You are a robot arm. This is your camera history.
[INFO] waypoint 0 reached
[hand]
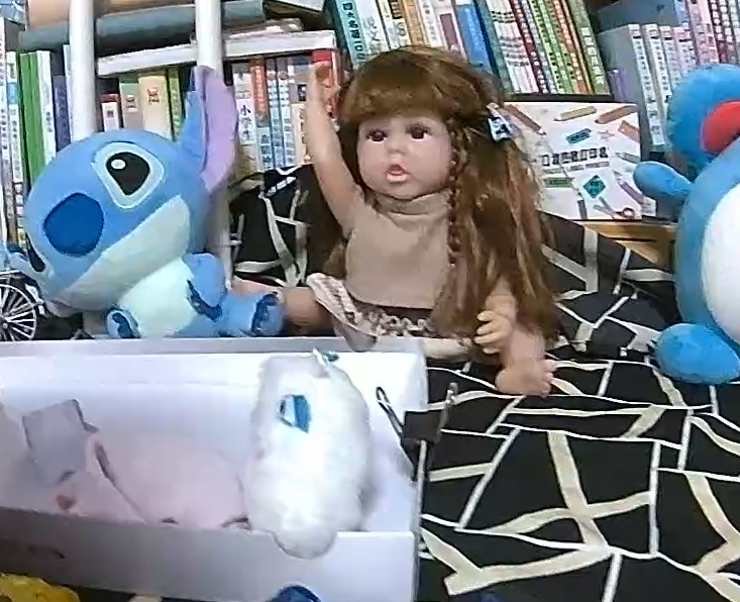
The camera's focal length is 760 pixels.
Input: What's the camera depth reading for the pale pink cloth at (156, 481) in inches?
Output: 11 in.
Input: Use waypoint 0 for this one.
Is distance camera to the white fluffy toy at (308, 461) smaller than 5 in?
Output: Nope.
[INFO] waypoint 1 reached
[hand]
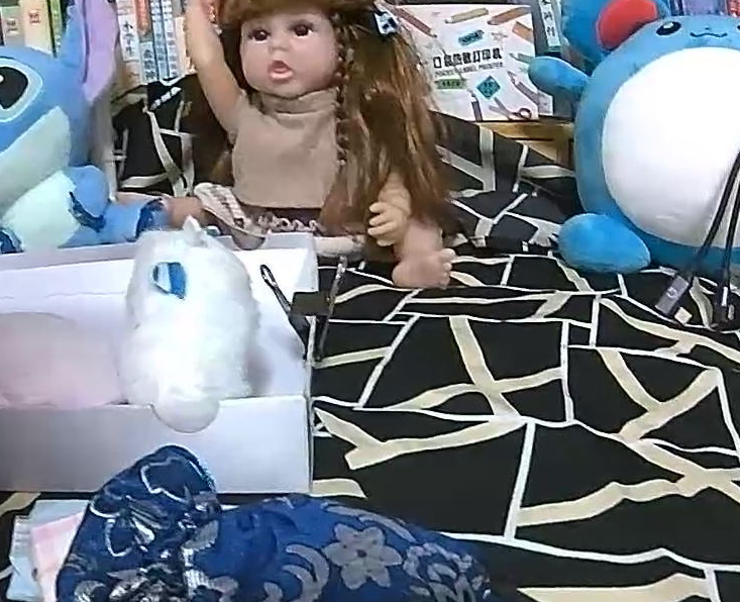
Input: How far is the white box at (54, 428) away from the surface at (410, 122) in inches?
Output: 13 in.
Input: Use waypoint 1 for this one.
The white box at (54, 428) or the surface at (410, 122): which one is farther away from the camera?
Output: The surface at (410, 122).
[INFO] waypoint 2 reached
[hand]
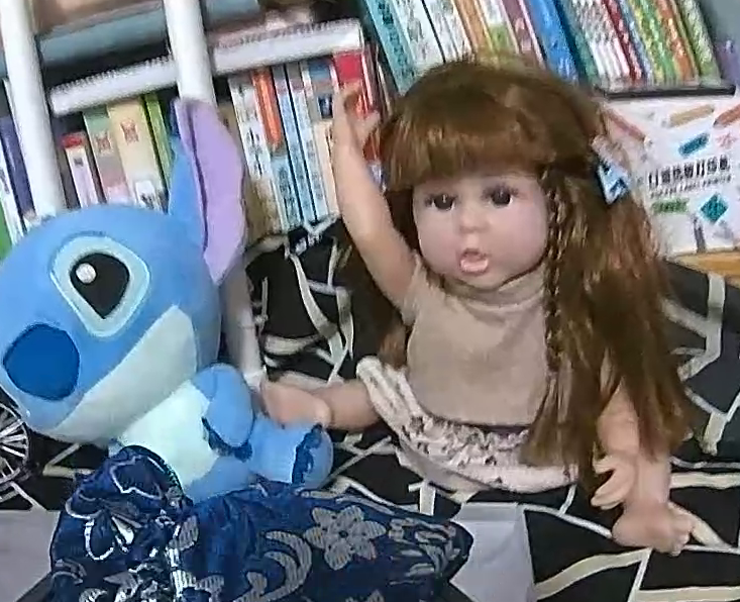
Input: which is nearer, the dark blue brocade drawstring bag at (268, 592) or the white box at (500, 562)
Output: The dark blue brocade drawstring bag.
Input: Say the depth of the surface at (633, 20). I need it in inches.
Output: 19 in.
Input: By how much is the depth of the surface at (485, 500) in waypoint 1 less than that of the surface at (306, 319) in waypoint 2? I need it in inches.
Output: 10 in.
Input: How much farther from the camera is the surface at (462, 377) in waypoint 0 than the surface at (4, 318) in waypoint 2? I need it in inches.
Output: 5 in.
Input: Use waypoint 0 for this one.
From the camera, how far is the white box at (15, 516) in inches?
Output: 10 in.
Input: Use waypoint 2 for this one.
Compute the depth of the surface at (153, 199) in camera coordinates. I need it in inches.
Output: 19 in.
